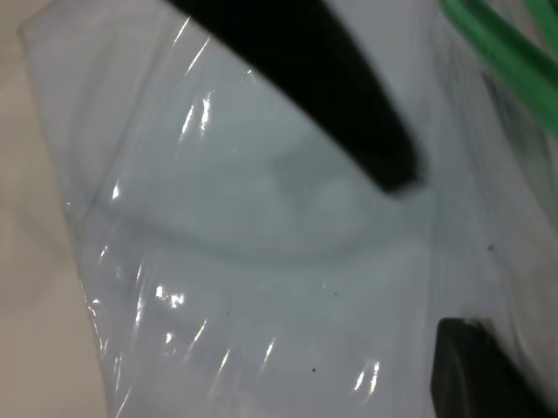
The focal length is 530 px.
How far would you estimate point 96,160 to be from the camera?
0.909 feet

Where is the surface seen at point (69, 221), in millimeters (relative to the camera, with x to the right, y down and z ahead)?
(-105, 4, 275)

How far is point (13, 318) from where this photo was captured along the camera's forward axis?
274 mm

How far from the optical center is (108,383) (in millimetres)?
246

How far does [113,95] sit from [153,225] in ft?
0.274

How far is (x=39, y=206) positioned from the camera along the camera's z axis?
0.285 m

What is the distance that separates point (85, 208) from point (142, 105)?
6.0cm

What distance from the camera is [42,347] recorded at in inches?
10.34

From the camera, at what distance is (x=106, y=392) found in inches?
9.64

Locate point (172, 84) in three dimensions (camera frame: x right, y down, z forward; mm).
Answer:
(-52, -66, 270)

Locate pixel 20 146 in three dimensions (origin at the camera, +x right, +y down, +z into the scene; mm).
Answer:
(-142, -38, 300)

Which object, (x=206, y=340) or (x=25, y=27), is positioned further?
(x=25, y=27)

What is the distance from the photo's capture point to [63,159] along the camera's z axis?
0.939 ft

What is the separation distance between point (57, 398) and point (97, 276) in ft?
0.201

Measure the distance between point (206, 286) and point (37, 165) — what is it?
5.30 inches

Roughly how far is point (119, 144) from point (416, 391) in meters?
0.187

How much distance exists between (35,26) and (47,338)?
7.21 inches

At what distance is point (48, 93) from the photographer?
0.987 ft

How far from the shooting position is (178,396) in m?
0.230

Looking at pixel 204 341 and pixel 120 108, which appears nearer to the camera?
pixel 204 341

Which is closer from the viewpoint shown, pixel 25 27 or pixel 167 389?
pixel 167 389
